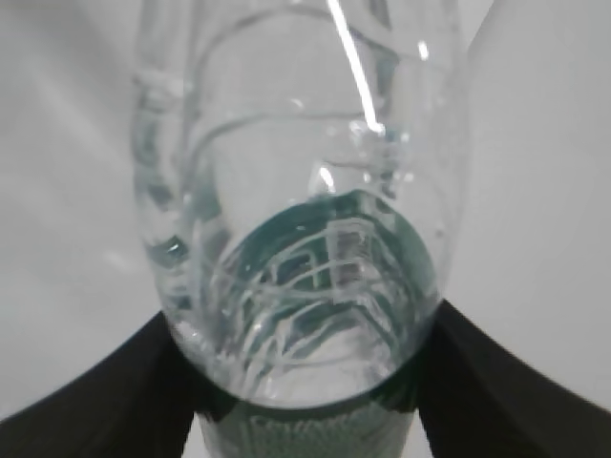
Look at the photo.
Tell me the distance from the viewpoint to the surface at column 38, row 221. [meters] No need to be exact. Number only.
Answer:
0.21
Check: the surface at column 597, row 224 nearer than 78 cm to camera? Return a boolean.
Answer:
True
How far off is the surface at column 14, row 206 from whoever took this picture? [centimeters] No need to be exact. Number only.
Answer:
20
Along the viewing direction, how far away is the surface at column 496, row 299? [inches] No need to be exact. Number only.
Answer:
15
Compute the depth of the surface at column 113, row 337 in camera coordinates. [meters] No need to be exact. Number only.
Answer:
0.26
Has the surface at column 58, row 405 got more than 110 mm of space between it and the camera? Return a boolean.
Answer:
False
